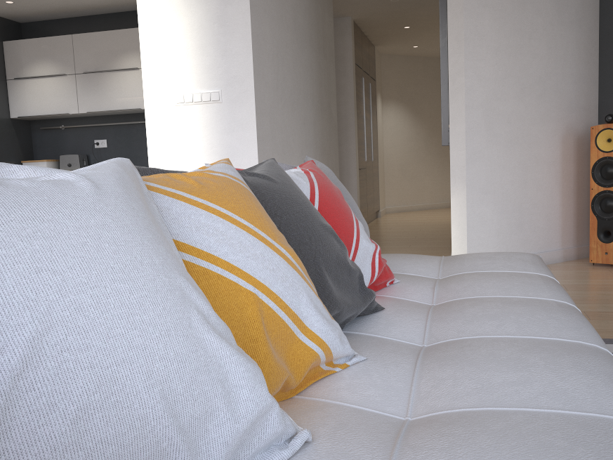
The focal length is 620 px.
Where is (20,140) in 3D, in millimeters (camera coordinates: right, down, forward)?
(-3109, -970, 6851)

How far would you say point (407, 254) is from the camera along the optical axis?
8.35 feet

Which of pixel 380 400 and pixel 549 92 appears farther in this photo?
pixel 549 92

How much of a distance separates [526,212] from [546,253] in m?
0.38

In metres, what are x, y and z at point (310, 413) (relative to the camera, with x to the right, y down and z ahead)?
(0.01, 0.28, 0.96)

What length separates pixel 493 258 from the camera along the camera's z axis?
2345 mm

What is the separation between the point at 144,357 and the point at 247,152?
3.33 meters

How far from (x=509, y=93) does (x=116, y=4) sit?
160 inches

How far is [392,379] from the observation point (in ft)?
3.71

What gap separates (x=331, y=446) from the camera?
0.83 metres

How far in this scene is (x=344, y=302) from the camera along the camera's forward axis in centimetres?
139

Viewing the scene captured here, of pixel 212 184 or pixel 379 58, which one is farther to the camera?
pixel 379 58

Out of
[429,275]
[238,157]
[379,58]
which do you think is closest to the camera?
[429,275]

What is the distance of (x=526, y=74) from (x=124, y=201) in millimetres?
4189

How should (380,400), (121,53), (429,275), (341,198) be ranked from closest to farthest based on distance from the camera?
(380,400), (341,198), (429,275), (121,53)

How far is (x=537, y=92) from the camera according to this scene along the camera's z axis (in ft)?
14.7

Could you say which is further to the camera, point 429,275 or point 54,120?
point 54,120

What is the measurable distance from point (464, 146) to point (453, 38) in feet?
2.38

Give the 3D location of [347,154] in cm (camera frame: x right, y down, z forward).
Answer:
(48, -89, 738)

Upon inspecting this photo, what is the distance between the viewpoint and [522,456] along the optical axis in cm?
77

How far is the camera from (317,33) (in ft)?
18.1

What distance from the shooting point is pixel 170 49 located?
13.0 ft

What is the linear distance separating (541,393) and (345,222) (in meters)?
0.85
